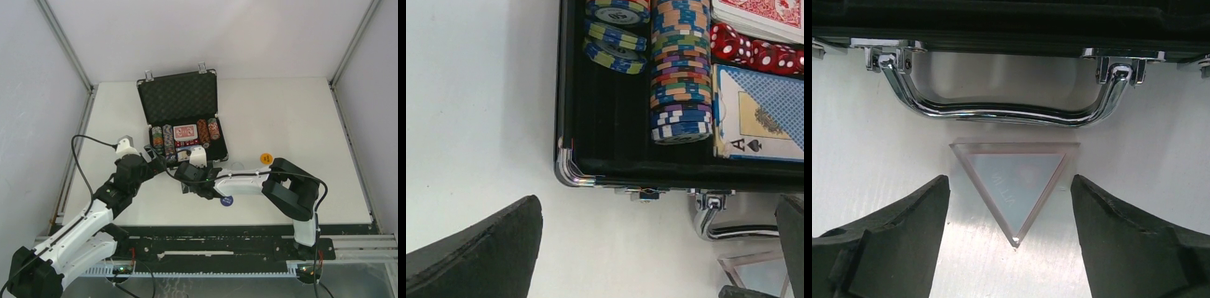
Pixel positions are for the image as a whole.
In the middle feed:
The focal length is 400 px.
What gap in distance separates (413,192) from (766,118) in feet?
0.742

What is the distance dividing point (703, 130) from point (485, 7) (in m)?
0.151

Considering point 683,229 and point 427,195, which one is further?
point 683,229

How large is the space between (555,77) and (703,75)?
0.094 metres

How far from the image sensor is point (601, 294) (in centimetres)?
25.2

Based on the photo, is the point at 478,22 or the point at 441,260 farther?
the point at 478,22

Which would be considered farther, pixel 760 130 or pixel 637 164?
pixel 760 130

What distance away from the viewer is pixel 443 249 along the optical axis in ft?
0.327

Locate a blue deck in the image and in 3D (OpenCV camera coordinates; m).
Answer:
[765, 114], at (0.115, -0.025, 0.274)

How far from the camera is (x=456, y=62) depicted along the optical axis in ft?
0.810

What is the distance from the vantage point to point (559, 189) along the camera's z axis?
254mm

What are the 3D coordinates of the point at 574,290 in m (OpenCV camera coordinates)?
(-0.017, 0.086, 0.248)

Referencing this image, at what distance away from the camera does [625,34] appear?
0.236m

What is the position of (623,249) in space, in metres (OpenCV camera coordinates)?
(0.013, 0.066, 0.260)

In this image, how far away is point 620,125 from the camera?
260mm

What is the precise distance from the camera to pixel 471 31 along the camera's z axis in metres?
0.252

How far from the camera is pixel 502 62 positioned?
255 millimetres

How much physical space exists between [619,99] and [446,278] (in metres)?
0.188
